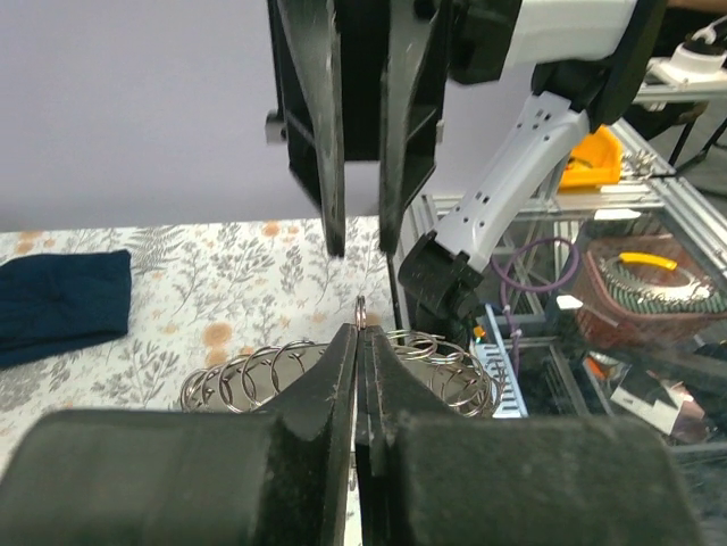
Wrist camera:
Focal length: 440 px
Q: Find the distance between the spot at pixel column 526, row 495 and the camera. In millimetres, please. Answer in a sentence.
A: The distance from the camera to the spot at pixel column 526, row 495 is 30 millimetres.
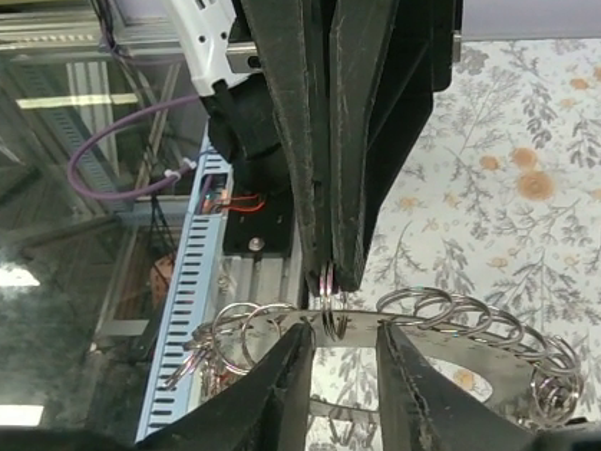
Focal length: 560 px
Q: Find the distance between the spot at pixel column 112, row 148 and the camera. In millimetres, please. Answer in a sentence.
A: The distance from the camera to the spot at pixel column 112, row 148 is 695 millimetres.
